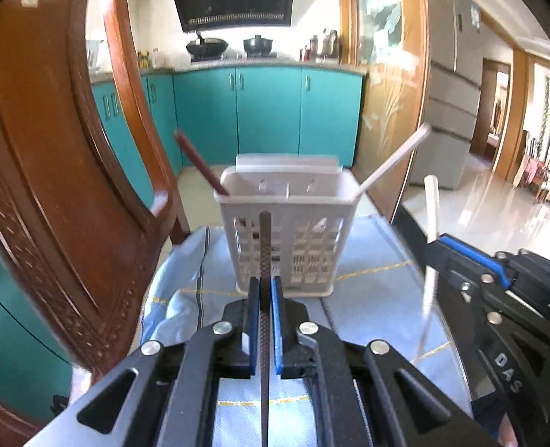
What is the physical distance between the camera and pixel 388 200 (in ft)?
3.624

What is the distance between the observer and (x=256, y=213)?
0.221m

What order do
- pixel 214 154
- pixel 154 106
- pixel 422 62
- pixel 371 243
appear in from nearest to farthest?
pixel 371 243 → pixel 422 62 → pixel 154 106 → pixel 214 154

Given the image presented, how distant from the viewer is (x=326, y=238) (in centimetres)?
24.1

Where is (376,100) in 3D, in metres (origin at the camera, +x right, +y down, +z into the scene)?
(0.608, -0.729, 1.129)

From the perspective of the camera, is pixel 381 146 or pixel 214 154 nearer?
pixel 381 146

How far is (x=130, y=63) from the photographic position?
0.210 meters

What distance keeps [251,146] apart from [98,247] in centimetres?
140.3

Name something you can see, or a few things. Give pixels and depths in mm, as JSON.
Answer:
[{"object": "dark chopstick", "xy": [264, 255], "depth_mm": 113}]

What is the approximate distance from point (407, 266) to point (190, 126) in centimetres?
147.7

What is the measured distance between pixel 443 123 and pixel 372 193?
0.828 meters

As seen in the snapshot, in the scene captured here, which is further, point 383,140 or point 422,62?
point 383,140

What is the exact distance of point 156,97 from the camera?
3.249 ft

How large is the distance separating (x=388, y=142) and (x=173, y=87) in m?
1.320

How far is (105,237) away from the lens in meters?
0.198

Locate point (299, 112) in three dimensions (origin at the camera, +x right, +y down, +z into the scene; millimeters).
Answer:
(161, -710, 1347)

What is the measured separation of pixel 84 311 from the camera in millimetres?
143

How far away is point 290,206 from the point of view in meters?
0.216
